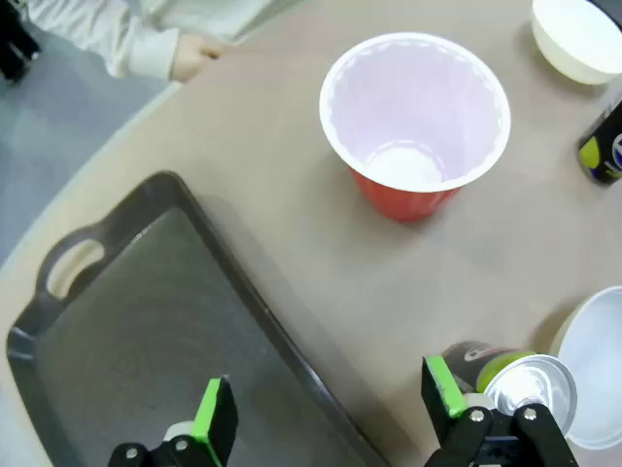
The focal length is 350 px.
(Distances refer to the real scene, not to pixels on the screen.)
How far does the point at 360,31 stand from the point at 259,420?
329mm

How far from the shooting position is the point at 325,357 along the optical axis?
223 mm

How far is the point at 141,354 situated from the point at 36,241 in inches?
6.14

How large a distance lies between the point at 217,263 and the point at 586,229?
0.30m

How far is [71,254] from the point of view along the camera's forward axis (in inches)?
10.02

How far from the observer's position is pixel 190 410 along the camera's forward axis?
22.2 cm

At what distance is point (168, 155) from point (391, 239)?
0.603 ft

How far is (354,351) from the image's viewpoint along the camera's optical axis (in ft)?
0.73

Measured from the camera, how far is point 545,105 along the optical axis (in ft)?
0.85

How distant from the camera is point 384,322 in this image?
22.8 cm

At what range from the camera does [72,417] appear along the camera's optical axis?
0.23 m

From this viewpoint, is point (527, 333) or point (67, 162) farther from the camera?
point (67, 162)

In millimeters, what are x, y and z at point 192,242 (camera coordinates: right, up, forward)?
(-79, -1, 244)

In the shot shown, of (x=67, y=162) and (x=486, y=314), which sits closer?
(x=486, y=314)

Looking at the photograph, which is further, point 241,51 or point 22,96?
point 22,96

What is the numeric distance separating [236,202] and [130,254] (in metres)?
0.09

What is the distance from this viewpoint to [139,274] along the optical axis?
0.24 metres

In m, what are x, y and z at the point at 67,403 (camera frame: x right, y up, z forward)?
(-0.200, -0.137, 0.230)

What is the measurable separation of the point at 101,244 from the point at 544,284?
0.35m

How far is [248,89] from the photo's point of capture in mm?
271

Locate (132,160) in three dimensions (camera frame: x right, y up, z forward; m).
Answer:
(-0.142, 0.068, 0.266)
